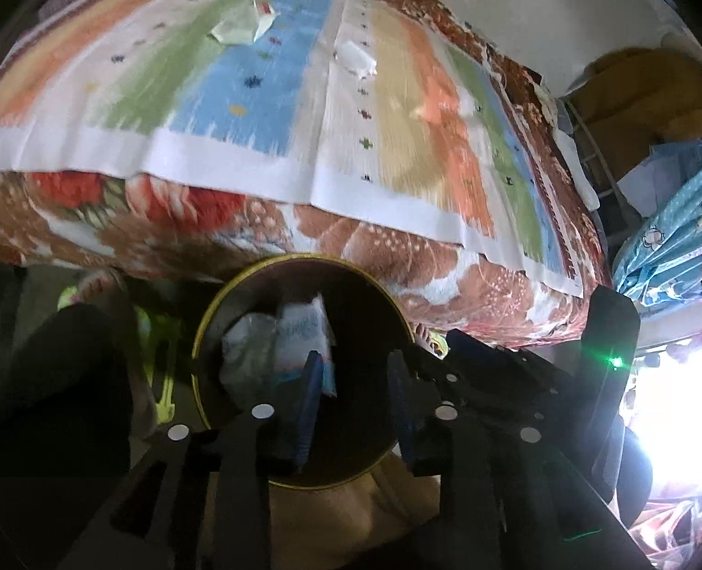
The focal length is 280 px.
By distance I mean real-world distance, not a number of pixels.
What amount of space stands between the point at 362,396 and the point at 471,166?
1.314ft

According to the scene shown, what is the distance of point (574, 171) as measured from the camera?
0.817 m

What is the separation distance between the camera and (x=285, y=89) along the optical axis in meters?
0.260

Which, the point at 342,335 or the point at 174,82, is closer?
the point at 174,82

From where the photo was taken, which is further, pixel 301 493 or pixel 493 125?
pixel 493 125

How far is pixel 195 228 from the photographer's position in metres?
0.228

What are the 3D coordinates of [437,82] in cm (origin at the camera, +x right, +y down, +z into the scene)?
(17.3, -41.6, 44.9)

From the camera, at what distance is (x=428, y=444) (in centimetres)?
7.0

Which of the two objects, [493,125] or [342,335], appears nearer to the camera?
[342,335]

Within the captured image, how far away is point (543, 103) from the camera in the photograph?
0.869 meters

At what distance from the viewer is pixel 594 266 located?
614mm

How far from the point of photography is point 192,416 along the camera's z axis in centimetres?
58.6

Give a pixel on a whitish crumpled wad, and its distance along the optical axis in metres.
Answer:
(245, 347), 0.365 metres

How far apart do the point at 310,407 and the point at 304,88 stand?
1.088 ft

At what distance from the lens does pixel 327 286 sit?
353 mm

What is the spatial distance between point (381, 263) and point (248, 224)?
5.82 inches

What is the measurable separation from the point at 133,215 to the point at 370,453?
349mm

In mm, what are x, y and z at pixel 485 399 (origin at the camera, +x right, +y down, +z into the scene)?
(75, 64, 135)
